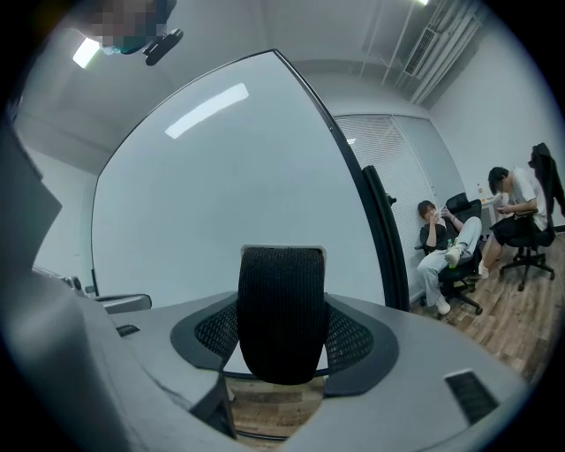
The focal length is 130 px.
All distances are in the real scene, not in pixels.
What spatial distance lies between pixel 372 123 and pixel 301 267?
2.221 metres

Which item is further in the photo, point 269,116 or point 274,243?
point 269,116

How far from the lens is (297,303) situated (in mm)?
80

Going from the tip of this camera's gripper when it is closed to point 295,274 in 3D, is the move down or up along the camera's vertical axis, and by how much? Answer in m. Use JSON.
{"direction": "up", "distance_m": 0.020}

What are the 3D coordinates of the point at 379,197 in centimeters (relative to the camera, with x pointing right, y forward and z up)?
(13.7, 16.5, 3.9)

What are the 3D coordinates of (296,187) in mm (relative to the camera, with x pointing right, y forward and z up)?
(20, 194, 55)

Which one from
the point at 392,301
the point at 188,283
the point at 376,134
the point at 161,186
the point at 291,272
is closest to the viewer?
the point at 291,272

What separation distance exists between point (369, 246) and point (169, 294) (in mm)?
373

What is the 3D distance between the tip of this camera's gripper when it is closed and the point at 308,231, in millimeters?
99

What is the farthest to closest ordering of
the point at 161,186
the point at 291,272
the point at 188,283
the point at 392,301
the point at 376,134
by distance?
the point at 376,134 > the point at 161,186 > the point at 188,283 > the point at 392,301 > the point at 291,272

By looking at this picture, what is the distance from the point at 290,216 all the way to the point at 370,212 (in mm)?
117

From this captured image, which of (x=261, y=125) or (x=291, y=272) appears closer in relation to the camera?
(x=291, y=272)

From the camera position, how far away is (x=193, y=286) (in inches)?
7.78

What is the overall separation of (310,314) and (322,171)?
0.186 m

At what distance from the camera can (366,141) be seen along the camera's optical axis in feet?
4.298

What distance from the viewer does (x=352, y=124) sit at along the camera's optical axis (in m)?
1.343

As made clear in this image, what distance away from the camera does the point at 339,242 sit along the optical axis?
0.178 meters

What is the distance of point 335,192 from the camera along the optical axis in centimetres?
18.6

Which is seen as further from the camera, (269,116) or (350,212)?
(269,116)

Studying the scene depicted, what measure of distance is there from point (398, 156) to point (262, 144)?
1973 millimetres

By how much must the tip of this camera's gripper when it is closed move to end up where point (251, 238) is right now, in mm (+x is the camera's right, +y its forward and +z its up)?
(-40, 87, 32)

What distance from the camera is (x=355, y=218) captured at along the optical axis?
178 mm

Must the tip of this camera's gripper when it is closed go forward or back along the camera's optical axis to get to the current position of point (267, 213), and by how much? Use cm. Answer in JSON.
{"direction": "forward", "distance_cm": 8.8}

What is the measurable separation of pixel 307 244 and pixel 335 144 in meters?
0.169

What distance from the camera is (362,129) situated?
133.2 cm

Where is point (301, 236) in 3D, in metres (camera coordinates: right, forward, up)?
(0.026, 0.185, -0.016)

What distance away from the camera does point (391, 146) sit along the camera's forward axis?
128.6 centimetres
